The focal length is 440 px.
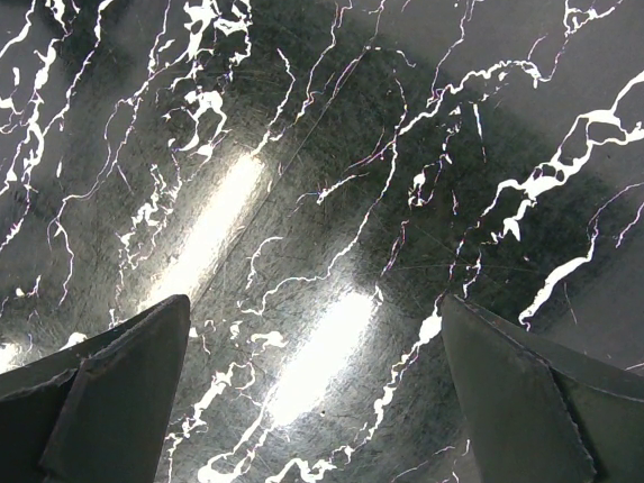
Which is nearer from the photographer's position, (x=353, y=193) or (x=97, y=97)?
(x=353, y=193)

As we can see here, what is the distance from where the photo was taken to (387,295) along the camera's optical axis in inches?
10.25

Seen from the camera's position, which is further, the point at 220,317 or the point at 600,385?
the point at 220,317

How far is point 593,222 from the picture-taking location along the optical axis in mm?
235

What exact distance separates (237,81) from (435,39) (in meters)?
0.12

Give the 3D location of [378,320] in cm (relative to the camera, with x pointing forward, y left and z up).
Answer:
(26.3, -3.4, -4.7)

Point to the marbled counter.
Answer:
(326, 144)

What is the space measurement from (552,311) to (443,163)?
10.2 centimetres

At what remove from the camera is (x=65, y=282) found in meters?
0.30

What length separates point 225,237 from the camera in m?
0.28

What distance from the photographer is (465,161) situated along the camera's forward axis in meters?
0.24

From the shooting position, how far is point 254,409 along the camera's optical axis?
0.28 m

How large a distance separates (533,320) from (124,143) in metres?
0.27

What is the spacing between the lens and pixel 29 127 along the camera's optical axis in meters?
0.30

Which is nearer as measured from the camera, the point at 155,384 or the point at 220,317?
the point at 155,384

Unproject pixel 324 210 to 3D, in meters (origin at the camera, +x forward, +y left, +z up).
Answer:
(0.263, -0.001, 0.018)

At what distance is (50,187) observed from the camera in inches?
11.72

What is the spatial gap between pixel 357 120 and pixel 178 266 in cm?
14.6
